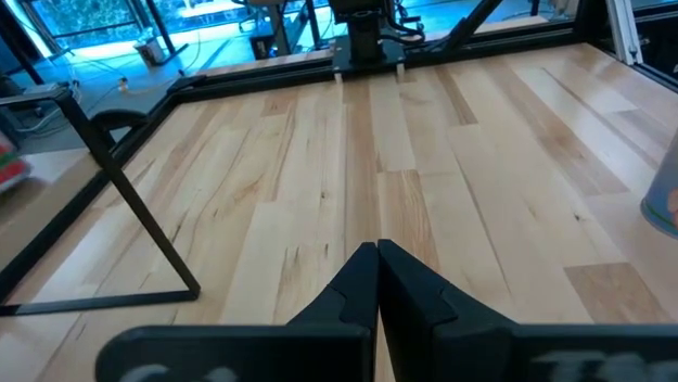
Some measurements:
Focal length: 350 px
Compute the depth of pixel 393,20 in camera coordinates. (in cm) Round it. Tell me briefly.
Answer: 62 centimetres.
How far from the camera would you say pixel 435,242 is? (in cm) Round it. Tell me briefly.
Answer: Approximately 30 centimetres.
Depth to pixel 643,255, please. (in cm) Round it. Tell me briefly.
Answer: Estimated at 25 centimetres.
